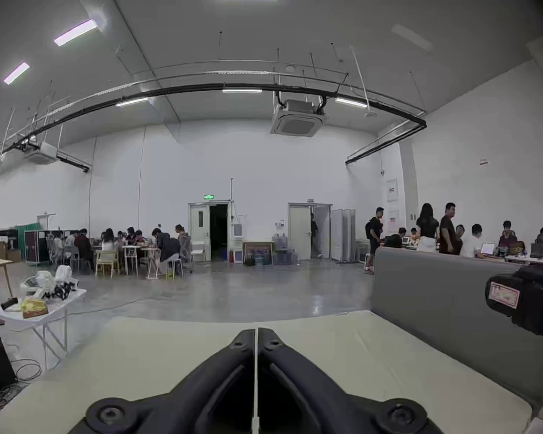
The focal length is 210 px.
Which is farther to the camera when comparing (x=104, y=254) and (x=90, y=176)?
(x=90, y=176)

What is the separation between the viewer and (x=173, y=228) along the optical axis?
658.5 cm

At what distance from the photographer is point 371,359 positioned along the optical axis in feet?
2.554

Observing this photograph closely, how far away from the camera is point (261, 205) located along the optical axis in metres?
7.108

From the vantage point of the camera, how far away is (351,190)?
25.078ft

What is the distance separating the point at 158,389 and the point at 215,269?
5234 mm

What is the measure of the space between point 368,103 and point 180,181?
6.107 metres

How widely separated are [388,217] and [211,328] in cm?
818.1

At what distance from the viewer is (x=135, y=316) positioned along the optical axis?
2.053m

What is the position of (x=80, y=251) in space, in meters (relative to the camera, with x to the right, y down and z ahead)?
(-4.906, 0.752, 3.770)

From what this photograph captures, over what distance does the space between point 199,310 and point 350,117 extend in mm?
7716

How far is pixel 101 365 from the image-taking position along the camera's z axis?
56.4 centimetres

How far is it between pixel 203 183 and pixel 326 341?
21.977 ft

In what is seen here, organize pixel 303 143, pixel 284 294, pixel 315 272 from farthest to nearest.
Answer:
1. pixel 303 143
2. pixel 315 272
3. pixel 284 294

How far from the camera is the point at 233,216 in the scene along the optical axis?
6936 mm

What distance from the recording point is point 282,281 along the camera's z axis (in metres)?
4.396

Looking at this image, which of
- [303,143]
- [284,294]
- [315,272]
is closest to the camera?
[284,294]

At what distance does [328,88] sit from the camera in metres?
5.110

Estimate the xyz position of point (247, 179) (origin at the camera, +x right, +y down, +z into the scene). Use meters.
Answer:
(-0.799, -1.303, 7.103)

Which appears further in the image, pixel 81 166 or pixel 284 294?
pixel 81 166

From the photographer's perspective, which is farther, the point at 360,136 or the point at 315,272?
the point at 360,136

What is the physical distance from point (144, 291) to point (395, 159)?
352.58 inches

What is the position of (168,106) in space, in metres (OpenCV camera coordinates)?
(-3.178, -3.654, 5.528)
